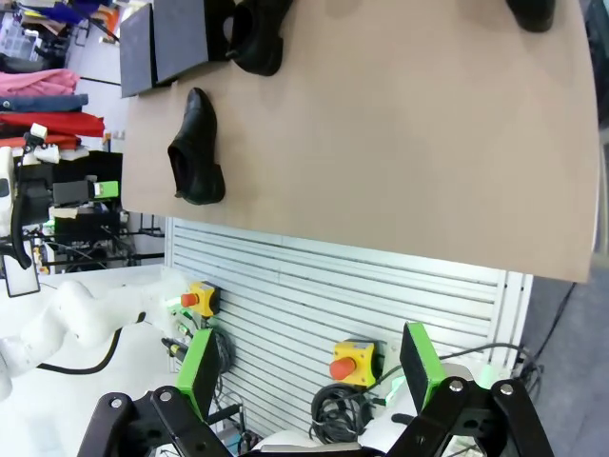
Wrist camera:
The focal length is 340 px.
Question: How far into the scene is the spot at pixel (55,83), counting from the camera (metres)?
Answer: 1.55

Question: What's the straight distance from the spot at pixel (63,157) over to the spot at pixel (28,282) (metres)?
Answer: 1.11

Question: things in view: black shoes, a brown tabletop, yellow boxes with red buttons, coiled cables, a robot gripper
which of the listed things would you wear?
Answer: shoes

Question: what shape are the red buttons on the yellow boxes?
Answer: round, like a mushroom cap

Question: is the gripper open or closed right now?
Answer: open, with nothing between the fingers

